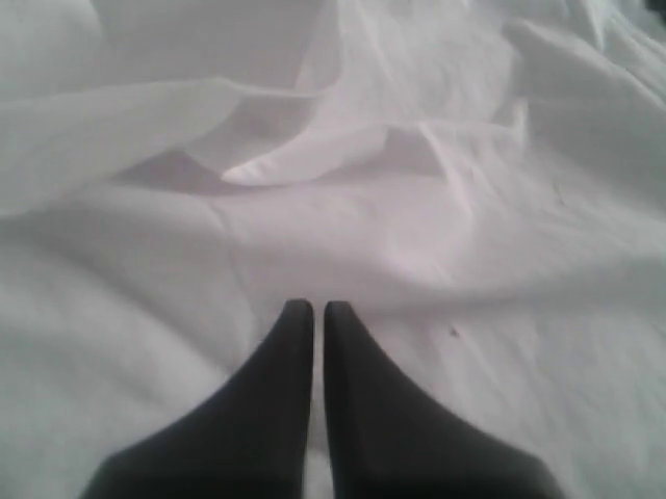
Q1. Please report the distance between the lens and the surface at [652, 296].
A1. ~9.2 inches

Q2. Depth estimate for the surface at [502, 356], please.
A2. ~7.9 inches

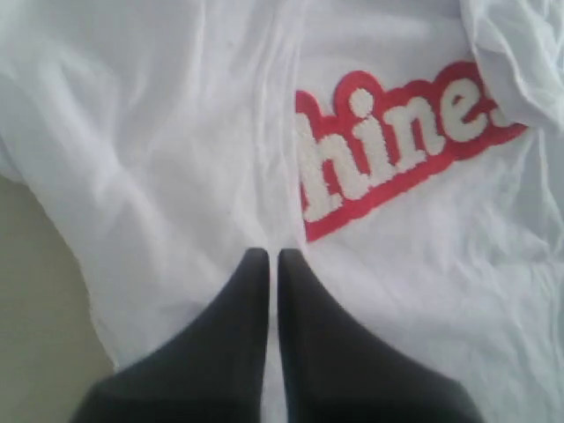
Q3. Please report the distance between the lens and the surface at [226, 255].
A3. ~8.6 inches

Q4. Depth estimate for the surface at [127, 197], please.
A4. ~7.8 inches

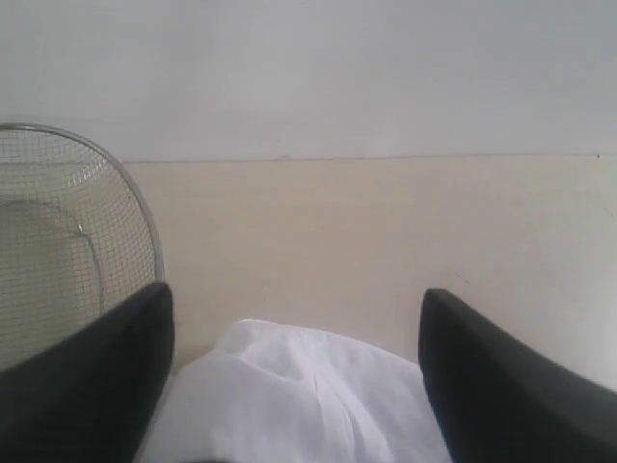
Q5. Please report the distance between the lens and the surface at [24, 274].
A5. ~17.1 inches

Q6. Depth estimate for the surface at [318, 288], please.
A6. ~20.9 inches

